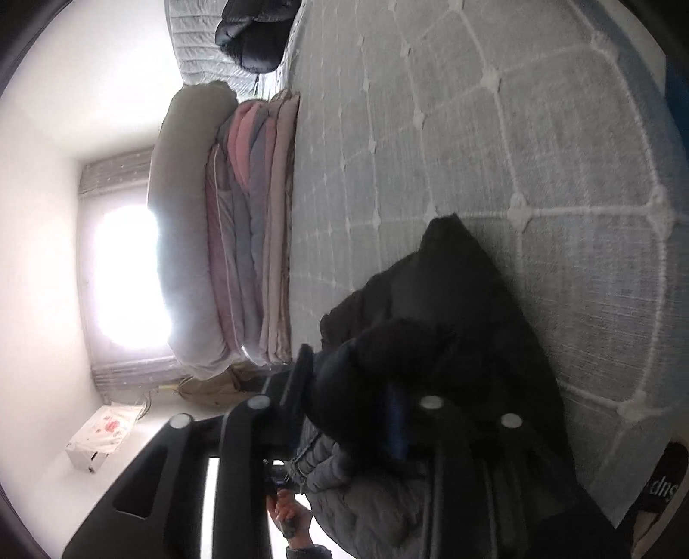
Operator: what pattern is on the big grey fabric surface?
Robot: a grid of pale lines
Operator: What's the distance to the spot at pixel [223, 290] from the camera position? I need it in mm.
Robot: 721
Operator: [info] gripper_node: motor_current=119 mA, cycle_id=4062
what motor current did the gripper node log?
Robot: the gripper node logged a motor current of 119 mA.
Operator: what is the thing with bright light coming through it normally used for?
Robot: it's a window, used to let light and fresh air into a room.
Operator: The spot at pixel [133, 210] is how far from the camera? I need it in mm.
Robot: 2036
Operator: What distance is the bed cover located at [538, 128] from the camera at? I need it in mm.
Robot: 75
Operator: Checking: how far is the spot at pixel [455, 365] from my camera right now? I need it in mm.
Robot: 100
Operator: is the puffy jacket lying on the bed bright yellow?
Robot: no, the puffy jacket is black or dark grey, not yellow.
